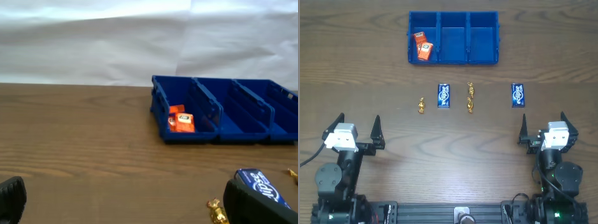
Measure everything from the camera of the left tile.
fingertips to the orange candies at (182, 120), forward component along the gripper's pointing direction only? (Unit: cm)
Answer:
30.0 centimeters.
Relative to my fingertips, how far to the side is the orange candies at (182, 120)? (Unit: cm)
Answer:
Right 10.3 centimeters.
